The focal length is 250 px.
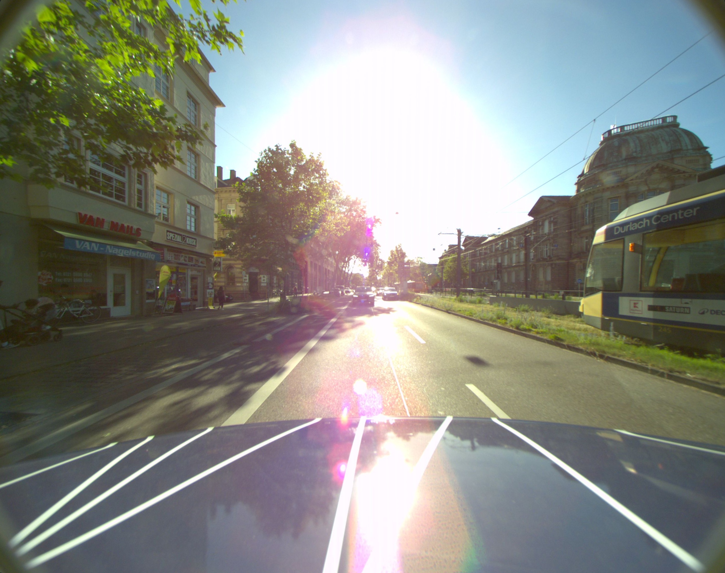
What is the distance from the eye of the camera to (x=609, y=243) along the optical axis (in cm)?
615

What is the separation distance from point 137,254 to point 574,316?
16480mm

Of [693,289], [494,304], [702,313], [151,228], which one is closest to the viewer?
[702,313]

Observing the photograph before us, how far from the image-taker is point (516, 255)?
62106 millimetres

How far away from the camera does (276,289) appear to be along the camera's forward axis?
35621 mm

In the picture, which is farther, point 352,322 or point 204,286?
point 204,286

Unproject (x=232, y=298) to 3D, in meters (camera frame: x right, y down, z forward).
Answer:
(-14.24, 1.04, 27.49)

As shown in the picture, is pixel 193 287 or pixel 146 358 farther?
pixel 193 287

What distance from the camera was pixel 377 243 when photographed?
5778cm

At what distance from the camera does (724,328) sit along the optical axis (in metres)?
4.12

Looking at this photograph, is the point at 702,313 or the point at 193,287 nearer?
the point at 702,313

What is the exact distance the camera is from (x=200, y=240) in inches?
661

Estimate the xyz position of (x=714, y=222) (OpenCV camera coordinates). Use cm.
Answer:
(590, -112, 428)

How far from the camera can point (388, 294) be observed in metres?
29.7

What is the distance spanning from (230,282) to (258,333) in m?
24.7

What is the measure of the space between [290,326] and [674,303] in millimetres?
11539

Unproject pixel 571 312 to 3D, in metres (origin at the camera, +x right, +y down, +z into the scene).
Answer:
(6.14, 0.67, 7.52)

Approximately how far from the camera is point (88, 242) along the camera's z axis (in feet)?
30.7

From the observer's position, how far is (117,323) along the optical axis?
10.9 meters

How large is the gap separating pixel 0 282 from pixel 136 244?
468 centimetres

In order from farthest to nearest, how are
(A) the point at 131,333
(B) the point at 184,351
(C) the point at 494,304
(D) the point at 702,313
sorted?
(C) the point at 494,304, (A) the point at 131,333, (B) the point at 184,351, (D) the point at 702,313

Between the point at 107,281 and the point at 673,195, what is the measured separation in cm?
2082

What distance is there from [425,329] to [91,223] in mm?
13184
